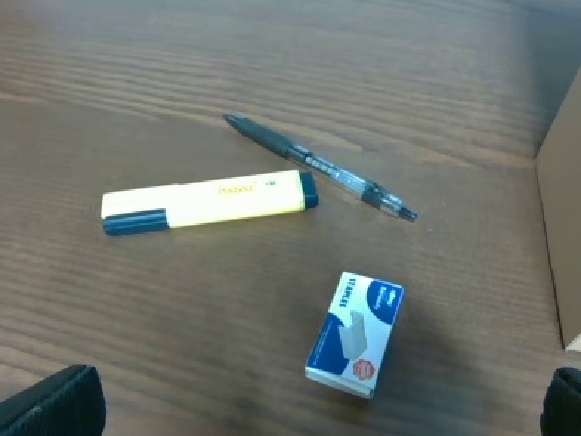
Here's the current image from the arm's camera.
Give the horizontal offset in the image from the fingertips to the pen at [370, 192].
[A] 30 millimetres to the right
[B] 30 millimetres to the left
[A]

How far off is the dark blue cap at [141, 222] from the hand's fingertips?
[A] 98 millimetres
[B] 190 millimetres
[C] 50 millimetres
[D] 26 millimetres
[B]

can u tell if the highlighter at [166, 207] is left or right of gripper
[A] right
[B] left
[B]

depth from camera for the highlighter at [166, 207]
[A] 258 millimetres
[B] 557 millimetres
[A]

